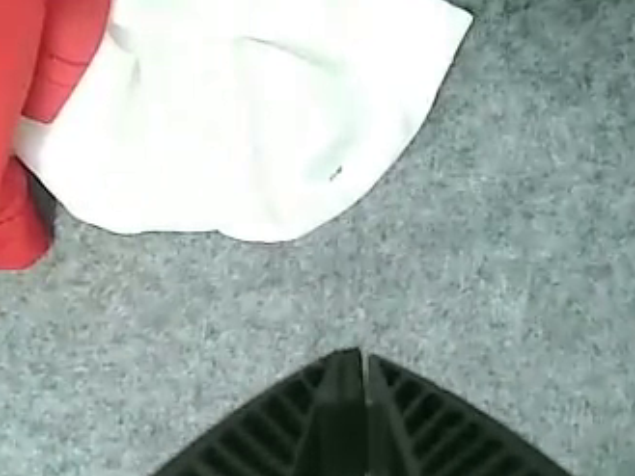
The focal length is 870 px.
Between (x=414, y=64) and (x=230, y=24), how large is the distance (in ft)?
0.144

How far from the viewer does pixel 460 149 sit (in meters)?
0.218

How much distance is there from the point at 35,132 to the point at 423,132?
0.091 meters

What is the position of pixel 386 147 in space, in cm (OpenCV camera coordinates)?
(1.7, -2.2, 20.7)

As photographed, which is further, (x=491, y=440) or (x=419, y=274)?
(x=419, y=274)

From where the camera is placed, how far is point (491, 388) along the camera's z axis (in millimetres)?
231

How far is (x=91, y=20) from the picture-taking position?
0.190 metres

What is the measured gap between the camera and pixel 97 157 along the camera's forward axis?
20.6cm

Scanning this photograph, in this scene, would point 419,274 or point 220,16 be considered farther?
point 419,274

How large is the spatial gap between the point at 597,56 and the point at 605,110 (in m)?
0.013

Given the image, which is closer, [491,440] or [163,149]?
[491,440]

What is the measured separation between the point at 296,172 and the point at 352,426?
0.317 ft

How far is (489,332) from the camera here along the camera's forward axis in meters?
0.228

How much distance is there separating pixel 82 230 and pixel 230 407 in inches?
2.46

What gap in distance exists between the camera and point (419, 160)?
220 mm

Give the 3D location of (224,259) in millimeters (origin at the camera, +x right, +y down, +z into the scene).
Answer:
(-24, 6, 235)

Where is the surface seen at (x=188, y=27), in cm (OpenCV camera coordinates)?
(-2.9, -4.8, 20.2)

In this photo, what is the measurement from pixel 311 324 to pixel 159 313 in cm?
4.2

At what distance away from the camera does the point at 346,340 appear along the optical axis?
9.22 inches

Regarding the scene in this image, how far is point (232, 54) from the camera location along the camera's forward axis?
0.669 ft

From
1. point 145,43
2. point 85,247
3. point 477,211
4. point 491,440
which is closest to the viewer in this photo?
point 491,440

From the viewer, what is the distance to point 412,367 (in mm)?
233

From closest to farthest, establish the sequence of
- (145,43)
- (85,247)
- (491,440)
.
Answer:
(491,440)
(145,43)
(85,247)
